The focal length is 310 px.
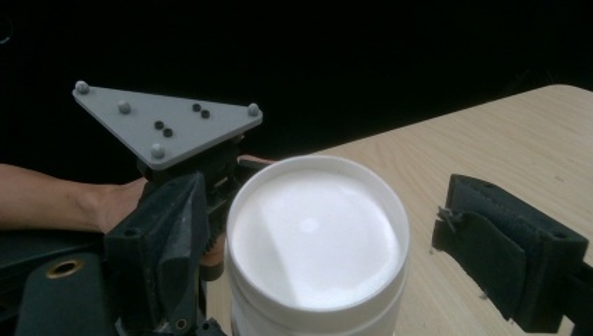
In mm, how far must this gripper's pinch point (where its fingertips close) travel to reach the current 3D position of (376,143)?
354

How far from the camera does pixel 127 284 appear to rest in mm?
61

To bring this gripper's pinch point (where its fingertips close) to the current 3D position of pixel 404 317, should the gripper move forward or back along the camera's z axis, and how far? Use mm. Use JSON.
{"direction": "forward", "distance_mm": 130}

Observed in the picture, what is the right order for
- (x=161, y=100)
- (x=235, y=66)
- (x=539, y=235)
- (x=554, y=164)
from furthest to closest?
(x=235, y=66)
(x=554, y=164)
(x=161, y=100)
(x=539, y=235)

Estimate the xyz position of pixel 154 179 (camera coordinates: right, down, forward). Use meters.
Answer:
(-0.069, 0.006, 0.147)

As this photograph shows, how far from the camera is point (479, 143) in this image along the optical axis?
16.01 inches

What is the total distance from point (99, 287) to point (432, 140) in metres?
0.444

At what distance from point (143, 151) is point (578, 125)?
20.67 inches

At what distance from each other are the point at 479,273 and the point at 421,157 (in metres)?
0.352

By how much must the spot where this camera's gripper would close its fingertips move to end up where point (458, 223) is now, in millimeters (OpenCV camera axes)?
(35, 8, -31)

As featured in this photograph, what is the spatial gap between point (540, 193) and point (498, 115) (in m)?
0.176

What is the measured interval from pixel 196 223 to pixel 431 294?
241 millimetres

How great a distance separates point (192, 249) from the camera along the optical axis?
7.1 cm

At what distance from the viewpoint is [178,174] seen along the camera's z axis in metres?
0.142

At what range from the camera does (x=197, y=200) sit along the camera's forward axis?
0.084 meters

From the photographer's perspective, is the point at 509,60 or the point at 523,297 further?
the point at 509,60

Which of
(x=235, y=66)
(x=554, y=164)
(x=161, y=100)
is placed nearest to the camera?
(x=161, y=100)

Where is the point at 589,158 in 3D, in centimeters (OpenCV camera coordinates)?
(34.1, -1.0, 35.1)

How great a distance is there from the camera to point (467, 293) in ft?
0.818

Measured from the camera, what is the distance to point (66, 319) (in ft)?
0.156

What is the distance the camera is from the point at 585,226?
11.06 inches

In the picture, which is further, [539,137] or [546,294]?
[539,137]

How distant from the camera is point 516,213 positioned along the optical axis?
6.7cm

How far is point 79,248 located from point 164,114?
0.212 metres

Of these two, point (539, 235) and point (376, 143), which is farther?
point (376, 143)

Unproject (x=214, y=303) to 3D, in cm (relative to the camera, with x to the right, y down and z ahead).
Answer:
(-7.5, 12.5, 28.1)

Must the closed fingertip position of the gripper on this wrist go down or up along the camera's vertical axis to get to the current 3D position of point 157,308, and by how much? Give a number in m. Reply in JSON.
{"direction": "down", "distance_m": 0.024}
